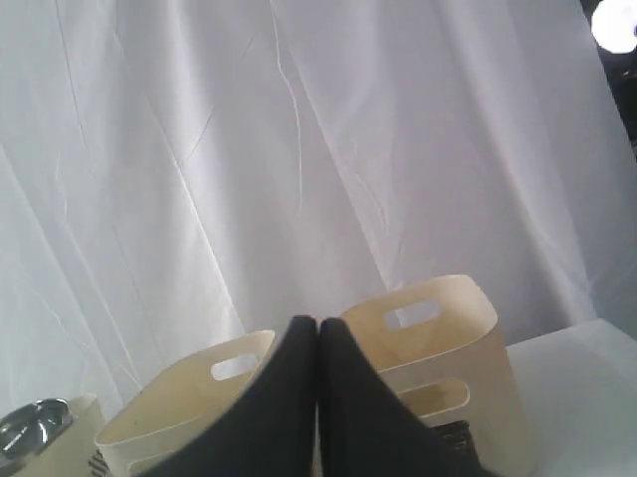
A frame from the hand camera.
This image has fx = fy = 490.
Relative to the camera, point [553, 217] sits at a depth of 26.1 inches.
Relative to the camera, point [458, 51] sits at a depth of 26.2 inches.
Relative to the camera, point [607, 441] sits at a depth of 16.7 inches.
Relative to the camera, point [52, 101] sits at a depth of 31.5 inches.
Relative to the camera, point [146, 415] sits at a depth of 24.3 inches.
